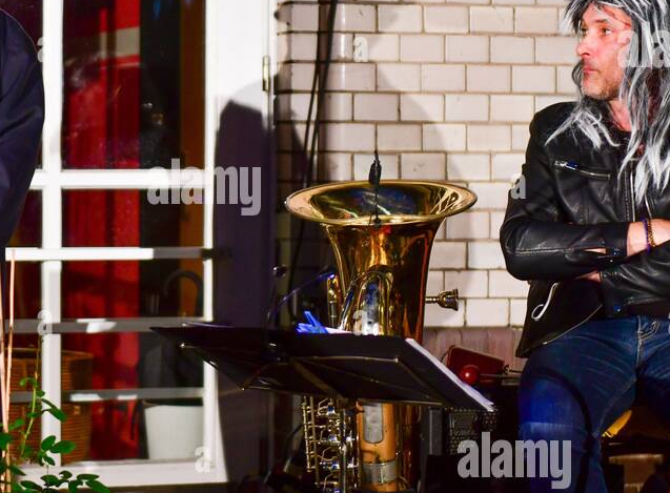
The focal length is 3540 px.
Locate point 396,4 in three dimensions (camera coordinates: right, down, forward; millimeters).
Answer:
(183, -728, 10653)

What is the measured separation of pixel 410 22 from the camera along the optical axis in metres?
10.7

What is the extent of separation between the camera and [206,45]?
35.1ft

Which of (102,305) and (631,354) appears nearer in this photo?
(631,354)

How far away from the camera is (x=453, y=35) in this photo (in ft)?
35.4

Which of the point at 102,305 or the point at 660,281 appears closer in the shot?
the point at 660,281

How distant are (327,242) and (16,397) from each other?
106 cm

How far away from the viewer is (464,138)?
1086 cm

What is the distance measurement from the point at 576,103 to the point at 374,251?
72cm

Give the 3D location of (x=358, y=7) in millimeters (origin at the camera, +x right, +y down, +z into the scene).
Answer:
(69, -715, 10594)

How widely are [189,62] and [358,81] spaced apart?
526mm

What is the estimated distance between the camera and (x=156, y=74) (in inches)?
420

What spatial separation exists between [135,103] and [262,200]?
1.65 feet

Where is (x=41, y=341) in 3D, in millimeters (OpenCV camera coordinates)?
(-872, 282, 10491)

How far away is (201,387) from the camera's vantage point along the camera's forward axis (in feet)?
35.4

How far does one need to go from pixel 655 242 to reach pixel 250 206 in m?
2.28

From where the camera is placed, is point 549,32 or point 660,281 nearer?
point 660,281

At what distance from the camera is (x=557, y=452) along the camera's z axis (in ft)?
28.1

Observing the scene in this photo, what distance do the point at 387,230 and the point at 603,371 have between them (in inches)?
26.2

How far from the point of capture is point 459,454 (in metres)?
9.96

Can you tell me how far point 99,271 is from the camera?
10560 millimetres
